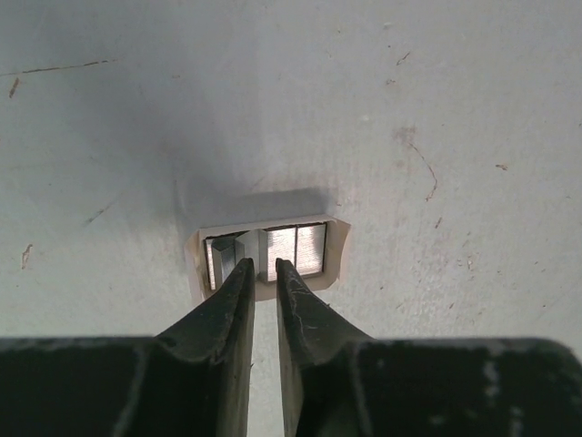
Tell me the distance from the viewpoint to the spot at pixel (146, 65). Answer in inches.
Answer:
roughly 4.7in
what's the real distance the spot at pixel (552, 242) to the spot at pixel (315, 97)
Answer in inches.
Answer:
roughly 6.7in
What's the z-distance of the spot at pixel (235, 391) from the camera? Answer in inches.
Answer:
roughly 2.9in
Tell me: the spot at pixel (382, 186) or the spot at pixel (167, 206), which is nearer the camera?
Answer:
the spot at pixel (167, 206)
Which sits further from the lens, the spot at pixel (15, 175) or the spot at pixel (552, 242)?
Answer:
the spot at pixel (552, 242)
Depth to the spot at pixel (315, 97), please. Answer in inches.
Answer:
roughly 5.5in
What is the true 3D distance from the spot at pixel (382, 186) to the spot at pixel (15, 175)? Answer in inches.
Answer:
roughly 5.4in
